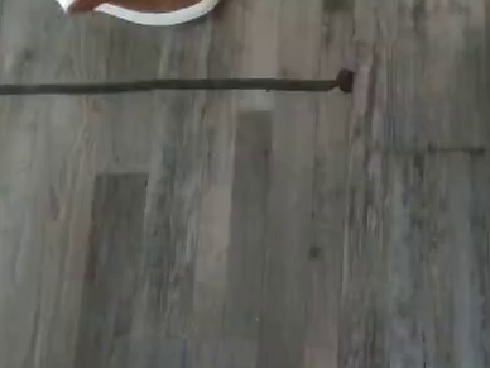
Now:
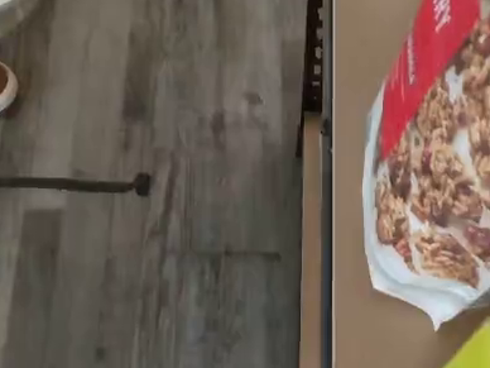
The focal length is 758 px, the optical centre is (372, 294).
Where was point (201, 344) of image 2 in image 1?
[408, 242]
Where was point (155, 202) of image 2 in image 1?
[359, 99]
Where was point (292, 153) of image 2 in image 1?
out of view
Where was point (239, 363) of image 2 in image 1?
[445, 261]
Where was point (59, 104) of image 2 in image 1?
[263, 1]
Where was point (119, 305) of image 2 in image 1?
[329, 204]
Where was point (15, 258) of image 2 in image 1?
[232, 159]
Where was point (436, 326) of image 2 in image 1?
out of view
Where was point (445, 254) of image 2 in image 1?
out of view
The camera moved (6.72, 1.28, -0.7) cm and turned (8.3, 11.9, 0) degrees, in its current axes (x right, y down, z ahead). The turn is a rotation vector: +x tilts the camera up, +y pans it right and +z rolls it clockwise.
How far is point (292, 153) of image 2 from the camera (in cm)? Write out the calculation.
In image 1: out of view, so can't triangulate
Estimated depth ≈ 120.5 cm
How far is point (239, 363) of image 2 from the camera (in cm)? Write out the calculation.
In image 1: (445, 261)
Lens distortion: small
Corrected for the turn = (445, 261) rotated by (-8.3, -11.9, 0) degrees = (287, 372)
Disparity in x = 287 - 239 = 48 px
Pixels from centre = 287 - 372 = -85 px
Depth = (focal length * move right - pixels from centre * move ahead) / disparity = (758 * 6.72 - (-85) * (-0.7)) / 48 = (5093.76 - 59.5) / 48 = 5034.26 / 48 = 104.9 cm
